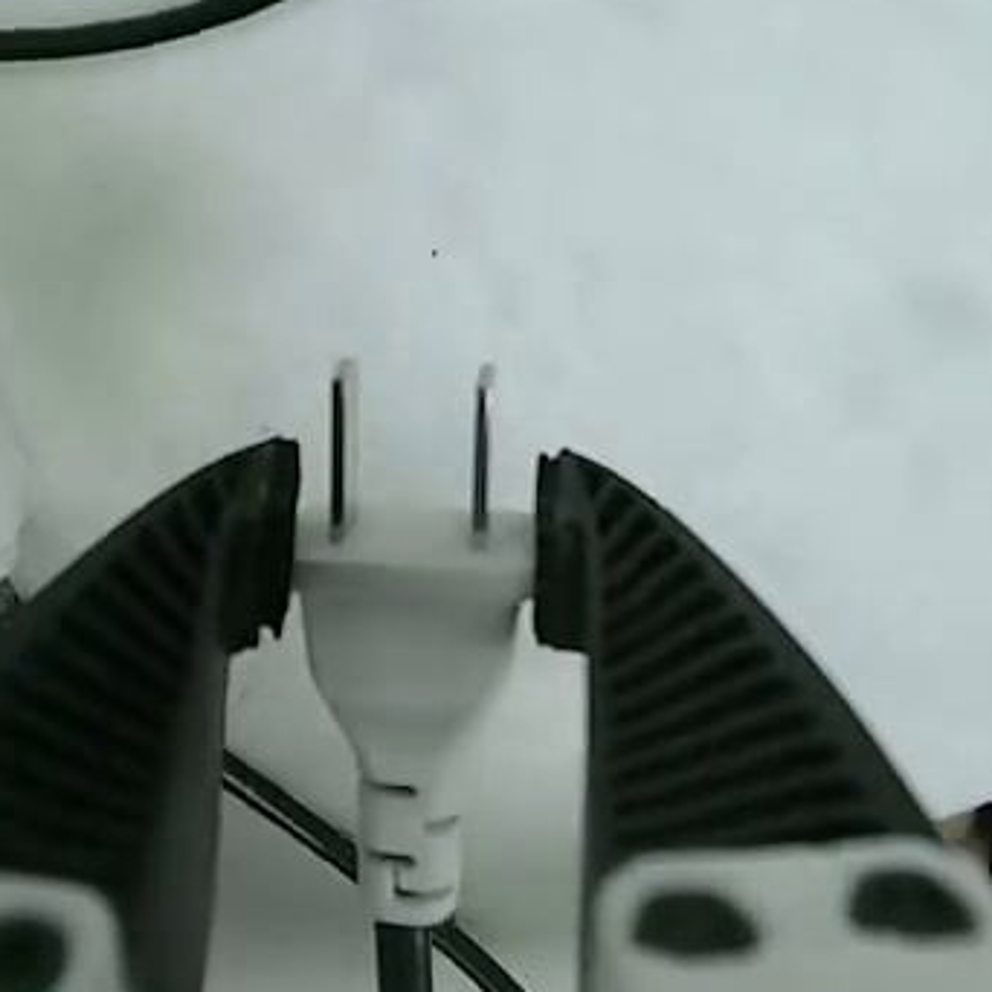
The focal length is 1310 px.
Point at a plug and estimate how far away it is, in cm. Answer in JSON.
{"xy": [410, 590], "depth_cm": 12.4}
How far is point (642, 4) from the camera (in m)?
0.16
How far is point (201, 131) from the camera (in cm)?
16.9
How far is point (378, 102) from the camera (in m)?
0.17
